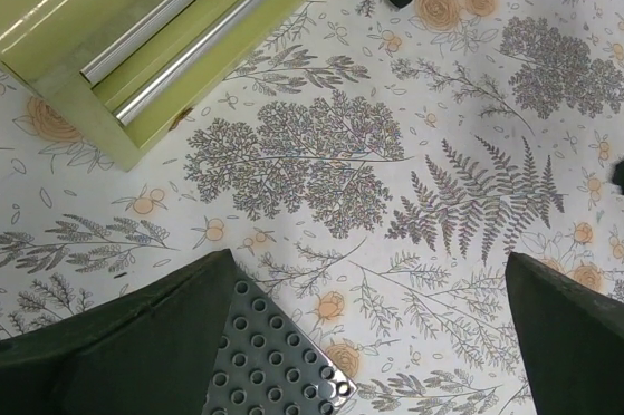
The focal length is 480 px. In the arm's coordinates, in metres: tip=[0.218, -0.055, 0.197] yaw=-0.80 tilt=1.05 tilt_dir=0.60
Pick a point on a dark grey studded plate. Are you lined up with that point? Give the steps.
Dark grey studded plate: at (279, 387)
Going straight down, the gripper lands at: (292, 269)
Gap right in the image: about -0.007 m
Gap up in the image: about -0.076 m
Image right, in the arm's axes = (cos(yaw), sin(yaw)) = (cos(-0.80), sin(-0.80)) = (0.697, -0.717)
Image up, in the arm's axes = (-sin(yaw), cos(yaw)) = (0.717, 0.697)
Move = gap right * image right + gap up * image up = -0.007 * (0.697, -0.717) + (-0.076) * (0.717, 0.697) = (-0.059, -0.048) m
New position = tip + move = (0.218, -0.055) + (-0.059, -0.048) = (0.159, -0.103) m
Length of the move = sqrt((-0.059)^2 + (-0.048)^2) = 0.076 m
Lined up (within 0.02 m)? 0.076 >= 0.02, so no
